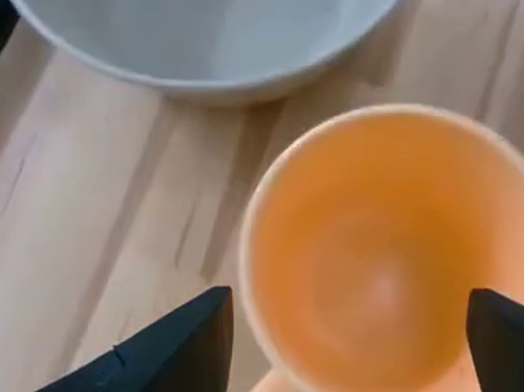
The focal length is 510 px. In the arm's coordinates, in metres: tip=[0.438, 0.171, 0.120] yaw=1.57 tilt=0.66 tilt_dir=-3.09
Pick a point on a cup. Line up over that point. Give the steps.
Cup: at (349, 325)
Spot straight below the gripper: (349, 350)
Gap right in the image: about 0.001 m
Gap up in the image: about 0.010 m
Image right, in the arm's axes = (cos(yaw), sin(yaw)) = (cos(1.57), sin(1.57)) = (0.001, 1.000)
Image up, in the arm's axes = (-sin(yaw), cos(yaw)) = (-1.000, 0.001)
Move = gap right * image right + gap up * image up = 0.001 * (0.001, 1.000) + 0.010 * (-1.000, 0.001) = (-0.010, 0.001) m
New position = tip + move = (0.438, 0.171) + (-0.010, 0.001) = (0.428, 0.172) m
Length of the move = sqrt((-0.010)^2 + 0.001^2) = 0.010 m
Already lined up (within 0.02 m)? 0.010 < 0.02, so yes
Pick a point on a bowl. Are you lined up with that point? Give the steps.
Bowl: at (212, 19)
Spot straight below the gripper: (349, 350)
Gap right in the image: about -0.064 m
Gap up in the image: about 0.161 m
Image right, in the arm's axes = (cos(yaw), sin(yaw)) = (cos(1.57), sin(1.57)) = (0.001, 1.000)
Image up, in the arm's axes = (-sin(yaw), cos(yaw)) = (-1.000, 0.001)
Move = gap right * image right + gap up * image up = -0.064 * (0.001, 1.000) + 0.161 * (-1.000, 0.001) = (-0.161, -0.064) m
New position = tip + move = (0.438, 0.171) + (-0.161, -0.064) = (0.277, 0.107) m
Length of the move = sqrt((-0.161)^2 + (-0.064)^2) = 0.173 m
Lined up (within 0.02 m)? 0.173 >= 0.02, so no
